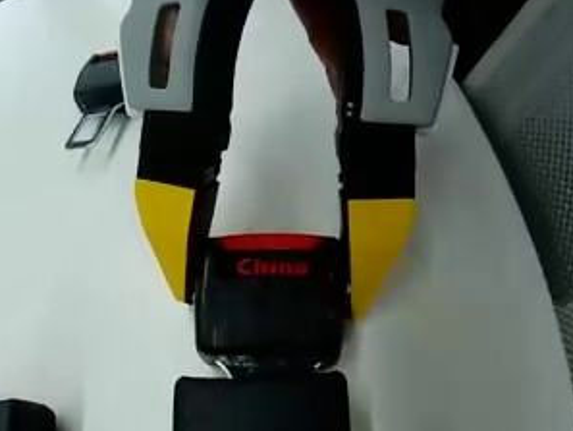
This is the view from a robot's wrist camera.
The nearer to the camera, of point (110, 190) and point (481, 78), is point (110, 190).
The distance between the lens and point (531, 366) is 5.4 inches.
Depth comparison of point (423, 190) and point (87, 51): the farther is point (87, 51).
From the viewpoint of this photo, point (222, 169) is 7.6 inches away.
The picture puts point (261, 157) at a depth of 7.8 inches.
